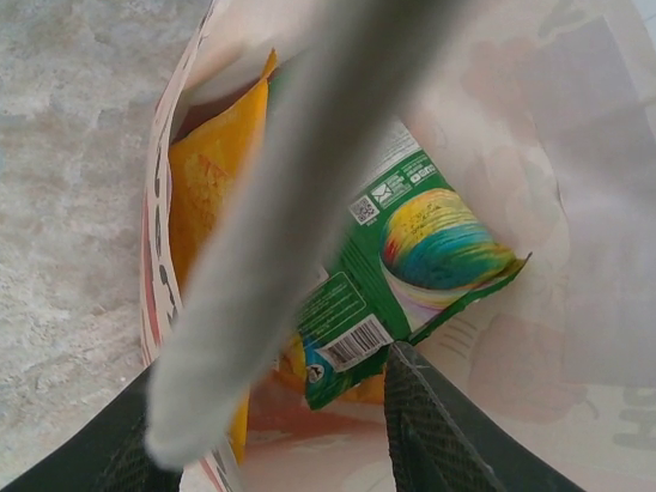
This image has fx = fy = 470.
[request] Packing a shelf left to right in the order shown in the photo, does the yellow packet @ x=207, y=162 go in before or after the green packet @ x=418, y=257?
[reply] Before
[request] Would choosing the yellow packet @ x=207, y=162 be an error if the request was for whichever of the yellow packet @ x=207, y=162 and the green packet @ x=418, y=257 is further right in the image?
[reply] Yes
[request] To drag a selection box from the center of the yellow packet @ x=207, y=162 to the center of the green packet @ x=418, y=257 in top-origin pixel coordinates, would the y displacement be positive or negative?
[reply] Positive
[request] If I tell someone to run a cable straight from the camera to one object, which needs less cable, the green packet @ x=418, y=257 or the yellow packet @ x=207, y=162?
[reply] The yellow packet
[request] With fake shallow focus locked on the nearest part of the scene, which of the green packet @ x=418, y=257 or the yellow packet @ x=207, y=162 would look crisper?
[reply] The yellow packet
